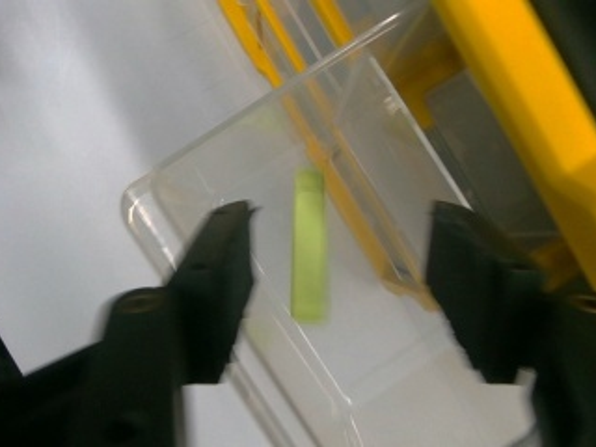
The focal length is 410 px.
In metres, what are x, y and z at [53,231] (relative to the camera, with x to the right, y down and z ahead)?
(-0.232, 0.008, 0.387)

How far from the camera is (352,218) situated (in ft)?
1.296

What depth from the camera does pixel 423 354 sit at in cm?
40.4

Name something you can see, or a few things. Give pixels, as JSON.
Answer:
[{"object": "green strip", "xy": [310, 244]}]

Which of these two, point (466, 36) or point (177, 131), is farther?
point (177, 131)

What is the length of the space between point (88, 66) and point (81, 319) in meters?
0.243

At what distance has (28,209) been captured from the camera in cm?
38.7

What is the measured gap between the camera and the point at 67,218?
38.9cm

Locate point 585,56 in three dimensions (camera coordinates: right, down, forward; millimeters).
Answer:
(72, -41, 98)

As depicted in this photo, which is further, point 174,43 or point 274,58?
point 174,43

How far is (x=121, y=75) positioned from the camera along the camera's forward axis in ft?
1.292

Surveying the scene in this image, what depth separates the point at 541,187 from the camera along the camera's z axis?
10.6 centimetres

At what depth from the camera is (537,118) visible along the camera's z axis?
0.321ft

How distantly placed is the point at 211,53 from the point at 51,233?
0.760 feet

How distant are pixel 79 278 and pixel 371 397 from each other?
1.006ft

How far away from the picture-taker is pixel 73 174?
1.280 feet

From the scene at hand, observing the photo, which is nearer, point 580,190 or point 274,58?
point 580,190

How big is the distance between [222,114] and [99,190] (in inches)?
5.46
